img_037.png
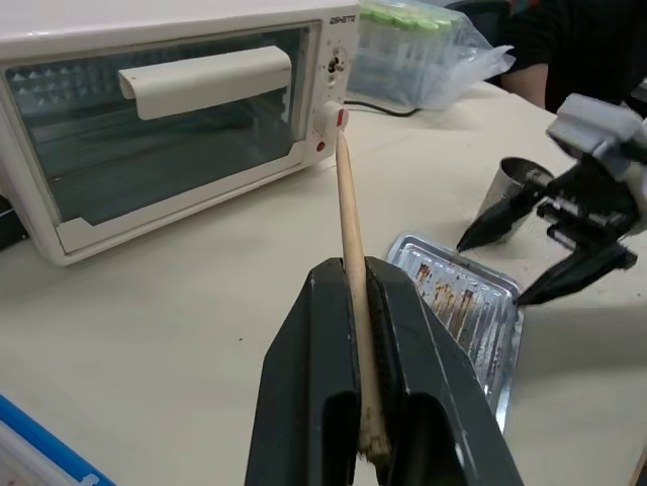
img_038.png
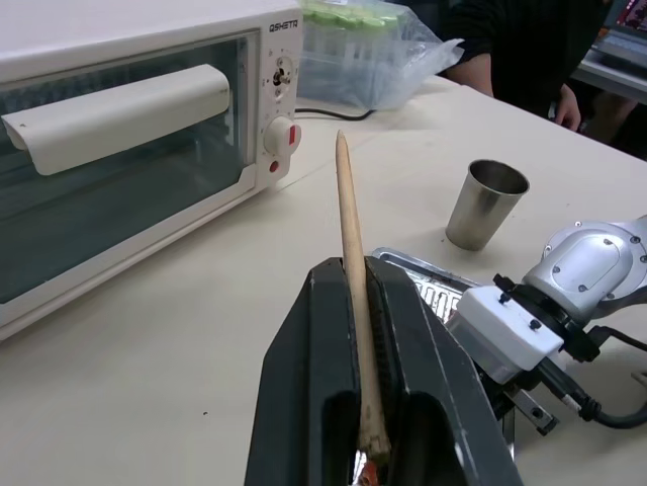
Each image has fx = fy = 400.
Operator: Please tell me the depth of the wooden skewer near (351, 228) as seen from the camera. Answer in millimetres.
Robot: 103 mm
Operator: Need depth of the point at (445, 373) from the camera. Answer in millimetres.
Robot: 62 mm
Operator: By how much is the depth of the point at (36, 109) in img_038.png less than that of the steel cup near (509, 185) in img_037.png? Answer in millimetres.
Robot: 214 mm
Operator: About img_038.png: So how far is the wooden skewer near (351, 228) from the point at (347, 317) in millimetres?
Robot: 38 mm
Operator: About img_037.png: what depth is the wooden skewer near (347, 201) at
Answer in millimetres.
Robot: 116 mm
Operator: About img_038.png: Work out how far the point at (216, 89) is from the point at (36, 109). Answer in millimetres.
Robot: 102 mm
